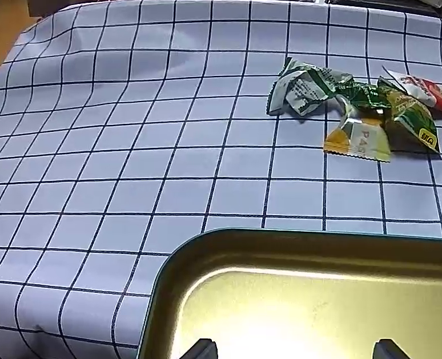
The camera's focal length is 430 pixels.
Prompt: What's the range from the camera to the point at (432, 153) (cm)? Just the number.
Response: 30.2

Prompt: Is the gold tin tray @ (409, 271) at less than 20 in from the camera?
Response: Yes.

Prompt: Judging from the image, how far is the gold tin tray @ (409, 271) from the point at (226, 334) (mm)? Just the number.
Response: 109

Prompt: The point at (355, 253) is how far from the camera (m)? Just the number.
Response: 0.221

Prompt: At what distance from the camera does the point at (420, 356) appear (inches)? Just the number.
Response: 7.4

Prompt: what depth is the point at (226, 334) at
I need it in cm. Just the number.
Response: 21.4

